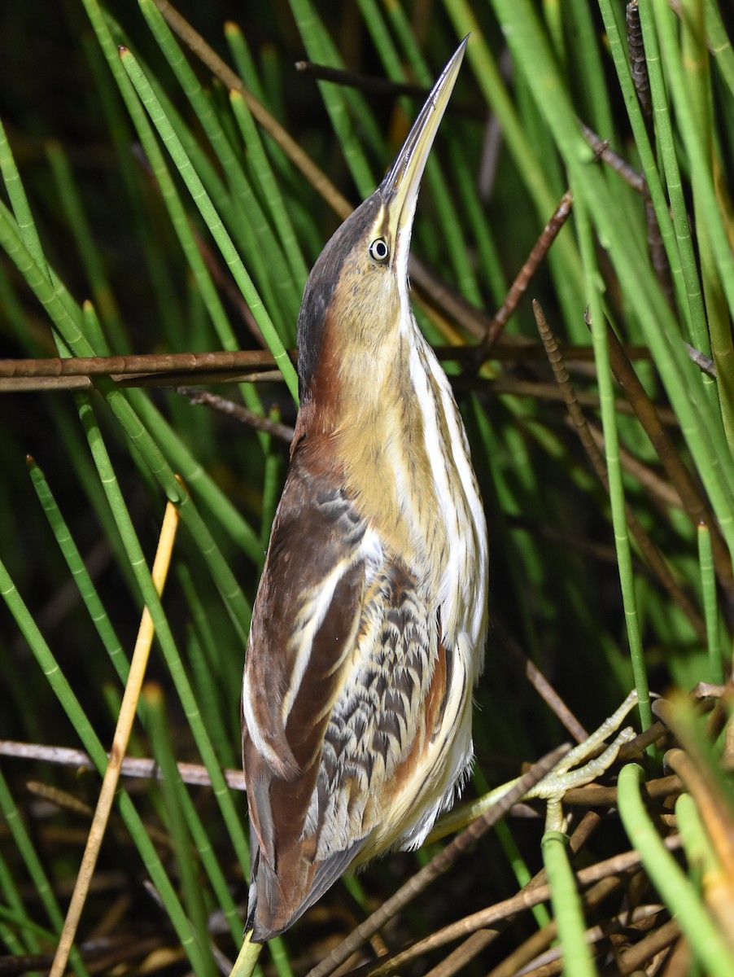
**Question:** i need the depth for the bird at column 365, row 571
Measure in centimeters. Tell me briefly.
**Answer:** Roughly 49.9 cm.

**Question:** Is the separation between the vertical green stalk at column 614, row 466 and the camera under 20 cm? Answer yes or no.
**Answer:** no

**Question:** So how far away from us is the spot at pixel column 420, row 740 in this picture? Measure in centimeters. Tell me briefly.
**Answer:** Depth: 51.2 cm.

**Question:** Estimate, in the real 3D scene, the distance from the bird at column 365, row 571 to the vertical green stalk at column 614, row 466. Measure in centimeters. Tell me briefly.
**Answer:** About 11.5 cm, straight-line.

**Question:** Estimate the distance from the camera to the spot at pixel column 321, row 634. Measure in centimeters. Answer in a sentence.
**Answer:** I'd estimate 49.7 cm.

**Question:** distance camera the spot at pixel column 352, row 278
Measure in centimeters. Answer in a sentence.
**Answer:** The camera is 50.3 cm from the spot at pixel column 352, row 278.

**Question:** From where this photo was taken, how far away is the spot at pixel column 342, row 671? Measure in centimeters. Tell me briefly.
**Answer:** About 50.0 cm from the camera.

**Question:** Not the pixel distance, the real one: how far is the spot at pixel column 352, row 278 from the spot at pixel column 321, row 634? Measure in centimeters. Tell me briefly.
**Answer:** Around 11.8 cm, point to point.

